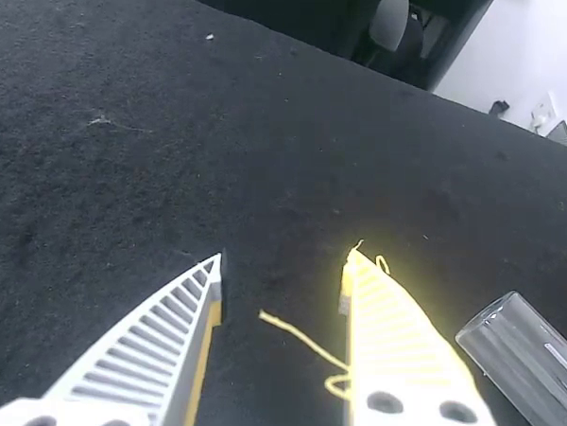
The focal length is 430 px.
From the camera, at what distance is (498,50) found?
154.2cm

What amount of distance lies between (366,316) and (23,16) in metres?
0.348

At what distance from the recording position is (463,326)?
25.7 centimetres

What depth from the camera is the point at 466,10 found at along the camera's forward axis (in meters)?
1.368

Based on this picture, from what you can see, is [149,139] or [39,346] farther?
[149,139]

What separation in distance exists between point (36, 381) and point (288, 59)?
31.9 centimetres

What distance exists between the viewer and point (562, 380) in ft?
0.701

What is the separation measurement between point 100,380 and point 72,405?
0.011m

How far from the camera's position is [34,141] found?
248 mm

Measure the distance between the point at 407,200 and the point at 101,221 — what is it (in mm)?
209

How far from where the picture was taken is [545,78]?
1.529 m

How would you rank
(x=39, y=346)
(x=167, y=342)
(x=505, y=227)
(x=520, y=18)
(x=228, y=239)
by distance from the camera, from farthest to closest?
(x=520, y=18)
(x=505, y=227)
(x=228, y=239)
(x=39, y=346)
(x=167, y=342)

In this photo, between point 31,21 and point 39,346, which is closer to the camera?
point 39,346

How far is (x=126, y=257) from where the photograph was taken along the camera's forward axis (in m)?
0.220

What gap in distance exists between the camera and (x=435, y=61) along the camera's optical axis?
1.503 metres

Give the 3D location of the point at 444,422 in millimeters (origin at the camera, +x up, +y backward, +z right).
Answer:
(-36, -76, 28)

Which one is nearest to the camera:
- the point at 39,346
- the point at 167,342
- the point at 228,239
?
the point at 167,342

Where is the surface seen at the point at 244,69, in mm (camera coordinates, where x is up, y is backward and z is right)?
(121, -359, -33)

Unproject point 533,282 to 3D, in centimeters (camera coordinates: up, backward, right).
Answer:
(-4.8, -30.1, 17.1)

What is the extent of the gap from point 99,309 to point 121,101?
0.155 metres

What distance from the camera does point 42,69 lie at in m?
0.288

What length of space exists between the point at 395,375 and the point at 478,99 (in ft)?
5.956

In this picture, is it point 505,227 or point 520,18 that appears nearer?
point 505,227
